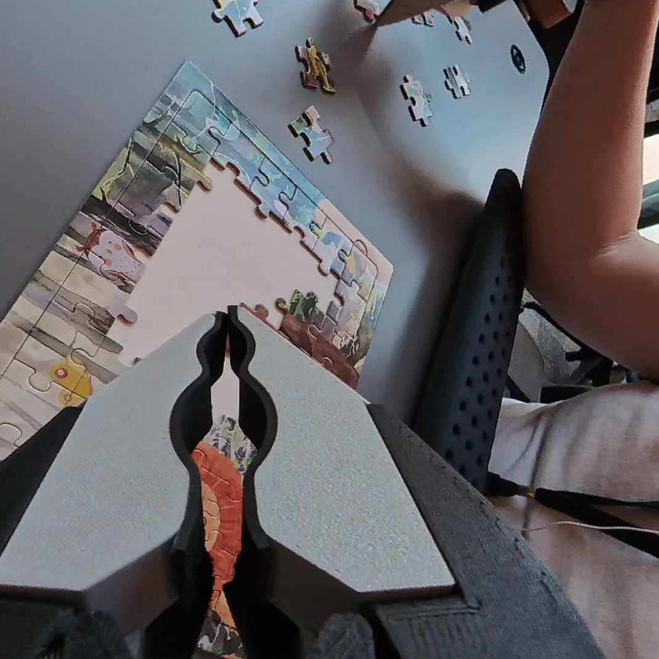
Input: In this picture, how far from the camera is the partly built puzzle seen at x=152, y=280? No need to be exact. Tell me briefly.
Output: The distance from the camera to the partly built puzzle seen at x=152, y=280 is 26 cm.
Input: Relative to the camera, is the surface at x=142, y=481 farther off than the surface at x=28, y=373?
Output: no
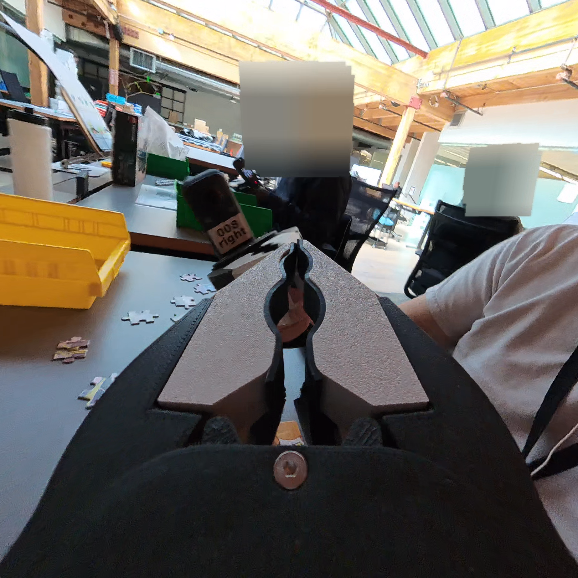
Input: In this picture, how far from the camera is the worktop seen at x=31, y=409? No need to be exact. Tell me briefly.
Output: The distance from the camera to the worktop seen at x=31, y=409 is 30 cm.
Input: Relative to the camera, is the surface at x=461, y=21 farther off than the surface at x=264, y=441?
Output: yes
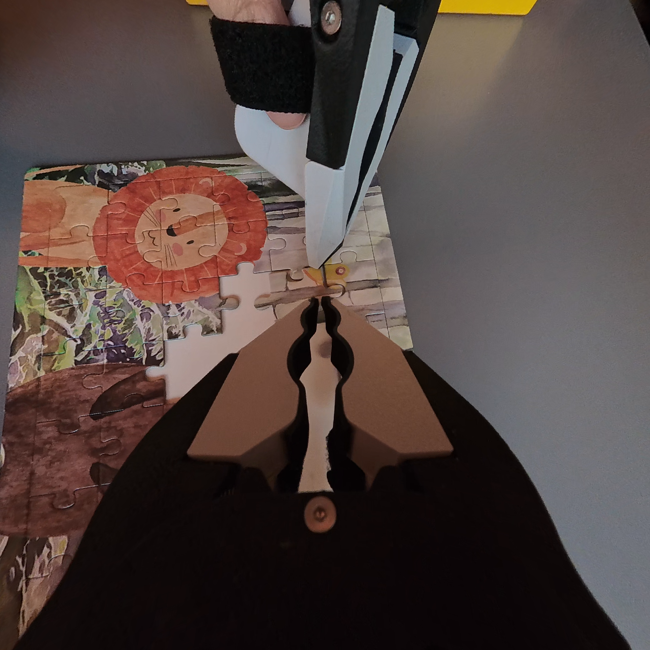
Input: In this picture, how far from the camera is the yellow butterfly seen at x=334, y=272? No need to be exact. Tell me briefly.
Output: The distance from the camera to the yellow butterfly seen at x=334, y=272 is 16 cm.
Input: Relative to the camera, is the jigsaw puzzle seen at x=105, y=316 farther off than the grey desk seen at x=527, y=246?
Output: no
